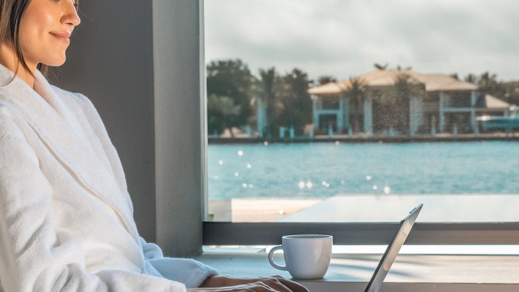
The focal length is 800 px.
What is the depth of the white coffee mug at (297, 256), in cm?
222.3
